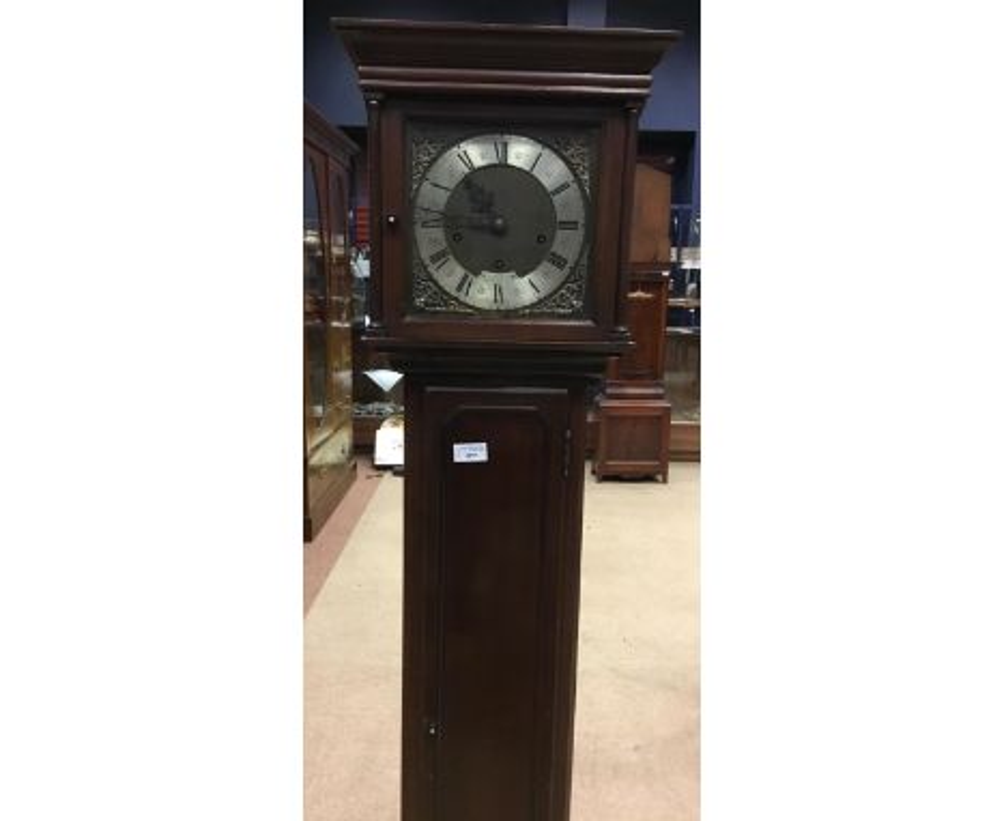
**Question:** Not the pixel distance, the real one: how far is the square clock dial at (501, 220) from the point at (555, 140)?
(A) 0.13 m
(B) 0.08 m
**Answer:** A

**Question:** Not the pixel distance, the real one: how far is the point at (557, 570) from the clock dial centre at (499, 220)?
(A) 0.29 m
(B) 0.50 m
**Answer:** B

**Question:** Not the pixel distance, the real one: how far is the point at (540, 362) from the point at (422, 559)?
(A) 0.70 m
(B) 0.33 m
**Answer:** B

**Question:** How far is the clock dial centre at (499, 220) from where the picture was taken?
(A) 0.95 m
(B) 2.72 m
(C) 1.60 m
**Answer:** C

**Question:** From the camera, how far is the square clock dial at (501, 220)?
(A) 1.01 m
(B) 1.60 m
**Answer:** B

